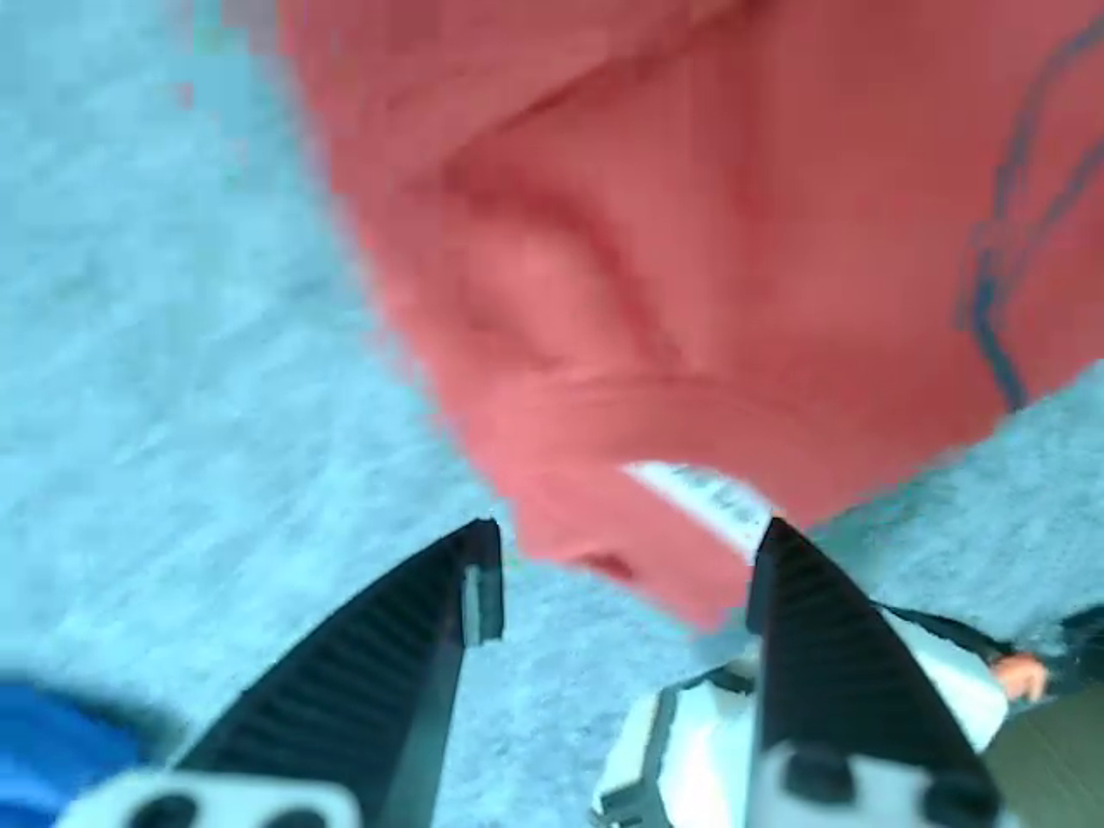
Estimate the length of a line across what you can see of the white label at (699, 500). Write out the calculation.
Real size ≈ 1.1 cm
Endpoints: (688, 515), (719, 473)
Size in pixels = sqrt((719 - 688)^2 + (515 - 473)^2) = 52 px
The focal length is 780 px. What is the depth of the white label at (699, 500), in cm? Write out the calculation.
Distance = focal length * real size / size in pixels = 780 * 1.1 / 52 = 16.5 cm
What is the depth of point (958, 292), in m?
0.17
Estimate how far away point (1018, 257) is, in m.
0.17
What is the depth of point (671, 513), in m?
0.17
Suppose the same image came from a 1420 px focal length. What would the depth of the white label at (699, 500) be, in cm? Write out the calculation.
Distance = focal length * real size / size in pixels = 1420 * 1.1 / 52 = 30.0 cm
